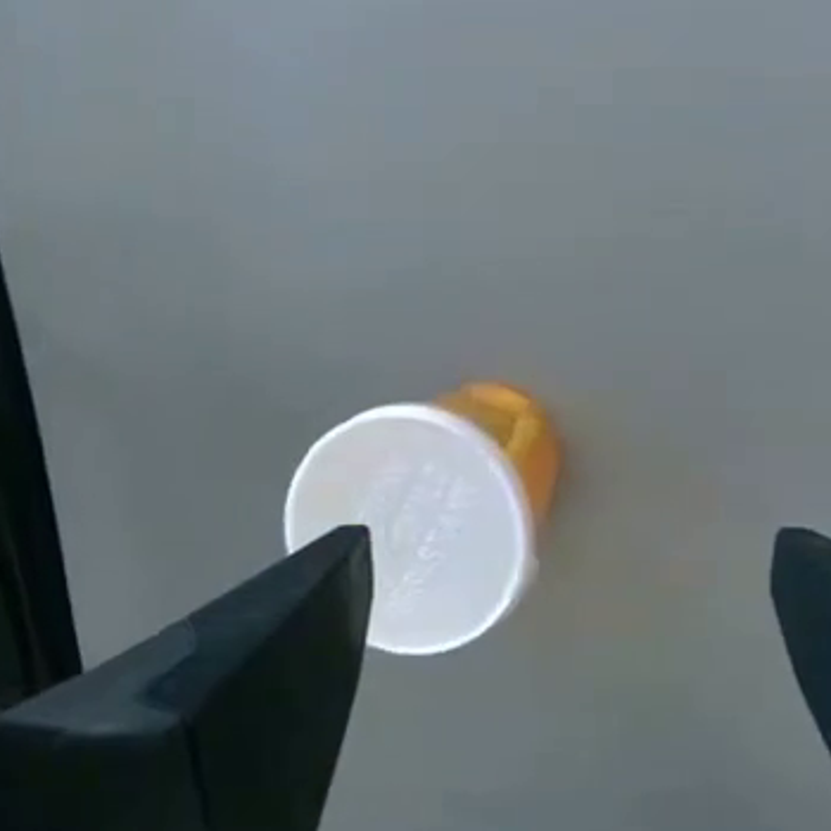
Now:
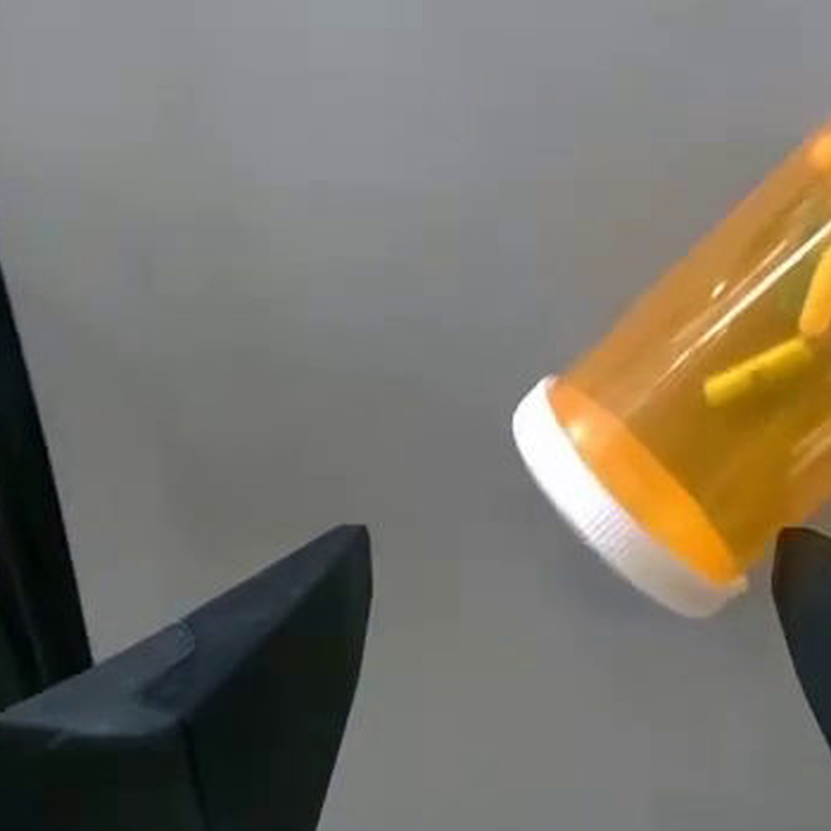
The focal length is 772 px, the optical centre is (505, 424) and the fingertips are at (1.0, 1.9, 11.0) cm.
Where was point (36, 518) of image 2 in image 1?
[33, 512]
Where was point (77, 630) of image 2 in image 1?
[63, 616]
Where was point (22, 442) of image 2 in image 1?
[22, 442]
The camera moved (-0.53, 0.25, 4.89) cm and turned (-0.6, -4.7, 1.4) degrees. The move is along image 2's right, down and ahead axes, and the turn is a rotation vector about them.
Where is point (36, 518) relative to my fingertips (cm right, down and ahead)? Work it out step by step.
Match in image 1: (33, 512)
Lens distortion: small
Corrected for the turn = (33, 512) rotated by (0.6, 4.7, -1.4) degrees = (119, 510)
Parallax in x = 119 - 36 = 83 px
Pixels from centre = 119 - 505 = -386 px
Depth = (focal length * move right - pixels from centre * move ahead) / parallax = (772 * (-0.53) - (-386) * 4.89) / 83 = (-409.16 - (-1887.54)) / 83 = 1478.38 / 83 = 17.8 cm
Right of the camera = (x - centre x) * depth / focal length = (36 - 505) * 17.8 / 772 = -10.8 cm
Down from the camera = (y - centre y) * depth / focal length = (518 - 424) * 17.8 / 772 = 2.2 cm
Offset = (right, down, depth) - fingertips = (-10.8, 2.2, 17.8) - (1.0, 1.9, 11.0) = (-11.8, 0.3, 6.8) cm
Would closing now pinch that exact spot? no
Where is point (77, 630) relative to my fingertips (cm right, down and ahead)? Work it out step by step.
Match in image 1: (63, 616)
Lens distortion: small
Corrected for the turn = (63, 616) rotated by (0.6, 4.7, -1.4) degrees = (149, 609)
Parallax in x = 149 - 77 = 72 px
Pixels from centre = 149 - 505 = -356 px
Depth = (focal length * move right - pixels from centre * move ahead) / parallax = (772 * (-0.53) - (-356) * 4.89) / 72 = (-409.16 - (-1740.84)) / 72 = 1331.68 / 72 = 18.5 cm
Right of the camera ~ -10.4 cm
Down from the camera ~ 5.0 cm
Offset = (right, down, depth) - fingertips = (-10.4, 5.0, 18.5) - (1.0, 1.9, 11.0) = (-11.4, 3.1, 7.5) cm
Would closing now pinch that exact spot? no
